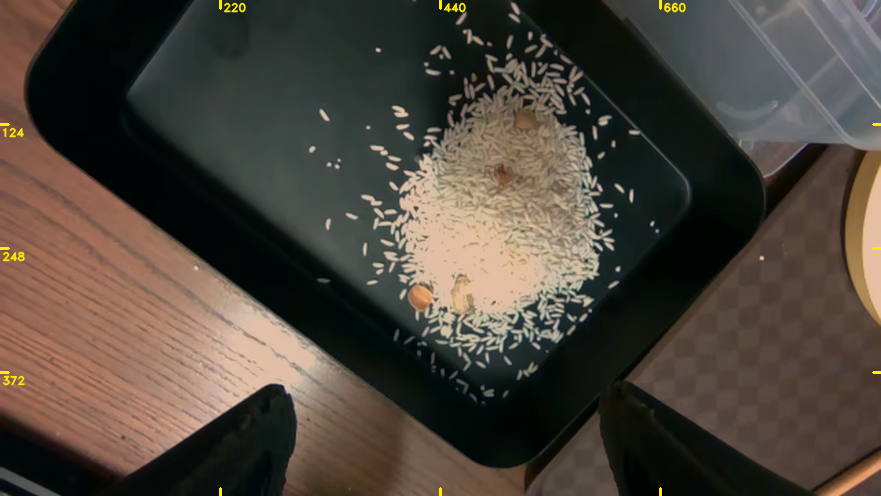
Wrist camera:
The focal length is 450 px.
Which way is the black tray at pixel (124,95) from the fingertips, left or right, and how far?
0.150 m to the left
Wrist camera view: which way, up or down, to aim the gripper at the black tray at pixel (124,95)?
Up
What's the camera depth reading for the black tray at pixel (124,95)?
0.208 m
